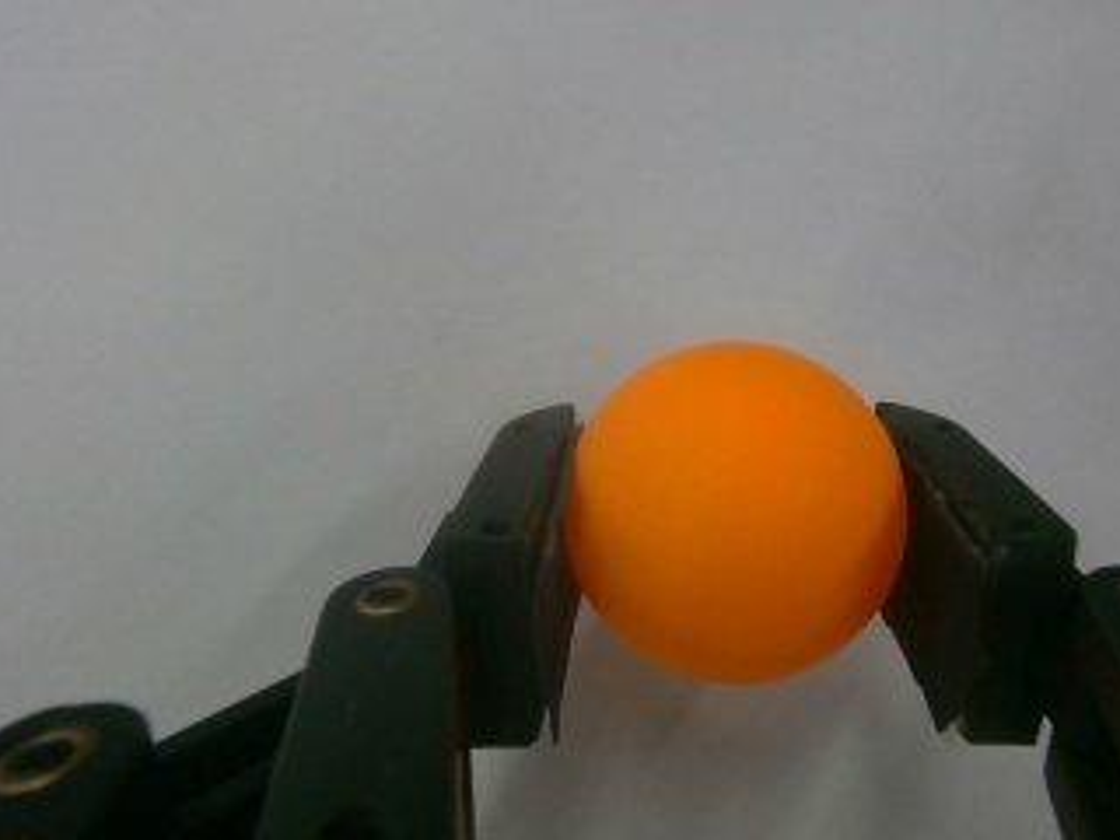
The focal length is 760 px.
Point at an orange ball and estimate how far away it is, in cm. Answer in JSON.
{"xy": [736, 516], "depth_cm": 6.4}
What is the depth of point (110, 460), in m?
0.123
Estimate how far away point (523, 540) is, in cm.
6.4
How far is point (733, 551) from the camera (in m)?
0.064
